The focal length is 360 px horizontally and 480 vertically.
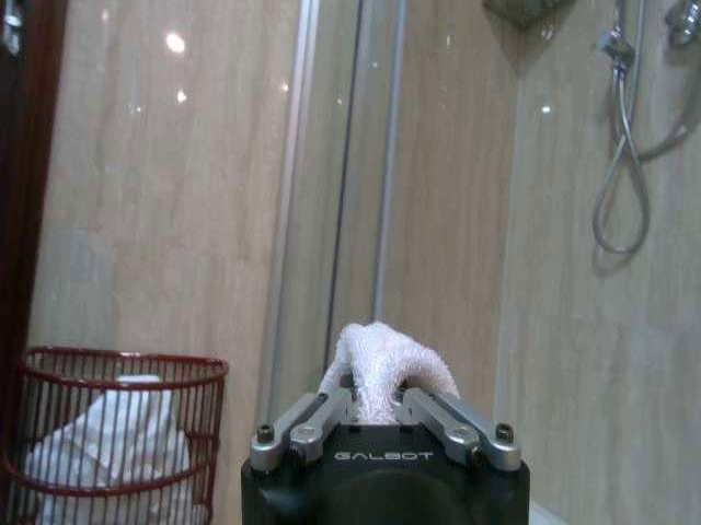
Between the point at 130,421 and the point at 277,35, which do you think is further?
the point at 277,35

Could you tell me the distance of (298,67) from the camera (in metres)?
1.00

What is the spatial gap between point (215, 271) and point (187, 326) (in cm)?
12.4

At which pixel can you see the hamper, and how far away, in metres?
[110,431], 0.654 metres

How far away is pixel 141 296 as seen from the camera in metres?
0.86

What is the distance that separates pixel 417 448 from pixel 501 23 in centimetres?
154.3

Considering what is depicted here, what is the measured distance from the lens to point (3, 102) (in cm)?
83.5

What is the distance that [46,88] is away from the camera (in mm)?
772

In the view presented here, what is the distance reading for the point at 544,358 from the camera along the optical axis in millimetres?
1129

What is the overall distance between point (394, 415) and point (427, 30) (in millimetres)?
1264

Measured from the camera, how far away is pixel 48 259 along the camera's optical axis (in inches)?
31.03

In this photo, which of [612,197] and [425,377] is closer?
[425,377]

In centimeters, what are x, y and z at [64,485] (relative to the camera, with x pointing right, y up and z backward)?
(-52.2, -29.3, -63.0)

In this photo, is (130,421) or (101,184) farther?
(101,184)

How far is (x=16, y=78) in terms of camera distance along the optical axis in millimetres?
841

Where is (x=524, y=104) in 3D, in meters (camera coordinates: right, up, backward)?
(0.649, 0.471, -1.360)

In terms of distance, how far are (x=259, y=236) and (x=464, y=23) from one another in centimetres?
95.4

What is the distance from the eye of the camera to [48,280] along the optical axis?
2.585ft
